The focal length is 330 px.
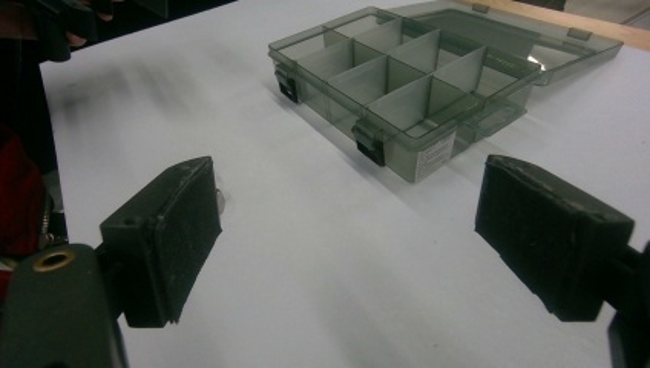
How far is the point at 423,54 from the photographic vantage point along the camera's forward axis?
11.97 inches

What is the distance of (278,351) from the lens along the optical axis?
164 millimetres

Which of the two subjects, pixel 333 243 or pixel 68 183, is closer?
pixel 333 243

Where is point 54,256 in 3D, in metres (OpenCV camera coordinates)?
(-0.052, 0.014, 0.064)

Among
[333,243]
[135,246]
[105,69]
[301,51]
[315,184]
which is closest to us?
[135,246]

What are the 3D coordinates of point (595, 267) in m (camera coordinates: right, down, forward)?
(0.057, 0.017, 0.069)

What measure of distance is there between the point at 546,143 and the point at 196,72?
35.8cm

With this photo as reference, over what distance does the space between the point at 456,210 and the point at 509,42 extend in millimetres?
248

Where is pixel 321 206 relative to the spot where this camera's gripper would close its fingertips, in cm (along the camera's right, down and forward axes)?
(-1.1, 0.9, 11.4)

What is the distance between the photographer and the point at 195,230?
3.27 inches

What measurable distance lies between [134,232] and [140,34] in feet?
1.779

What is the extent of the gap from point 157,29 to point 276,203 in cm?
42.4

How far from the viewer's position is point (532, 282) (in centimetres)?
8.1

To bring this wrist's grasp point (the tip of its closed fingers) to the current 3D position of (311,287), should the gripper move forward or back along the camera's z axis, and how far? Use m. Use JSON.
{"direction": "forward", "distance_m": 0.073}

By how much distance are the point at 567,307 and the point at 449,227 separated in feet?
0.431

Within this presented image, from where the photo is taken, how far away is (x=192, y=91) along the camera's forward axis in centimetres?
35.8

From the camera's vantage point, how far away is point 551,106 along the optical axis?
272 millimetres

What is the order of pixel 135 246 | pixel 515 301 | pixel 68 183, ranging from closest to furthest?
pixel 135 246, pixel 515 301, pixel 68 183

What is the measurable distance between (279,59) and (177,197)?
259mm

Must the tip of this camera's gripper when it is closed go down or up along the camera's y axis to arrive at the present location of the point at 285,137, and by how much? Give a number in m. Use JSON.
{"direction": "up", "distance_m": 0.046}

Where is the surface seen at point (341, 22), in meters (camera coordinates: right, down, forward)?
(0.017, -0.169, 0.347)

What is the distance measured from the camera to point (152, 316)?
0.069 meters

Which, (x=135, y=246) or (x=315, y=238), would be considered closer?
(x=135, y=246)

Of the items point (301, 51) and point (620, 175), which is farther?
point (301, 51)

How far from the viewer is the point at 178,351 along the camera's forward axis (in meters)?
0.169

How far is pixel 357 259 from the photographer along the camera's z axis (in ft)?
0.637

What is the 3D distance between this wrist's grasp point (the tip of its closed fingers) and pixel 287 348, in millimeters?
95
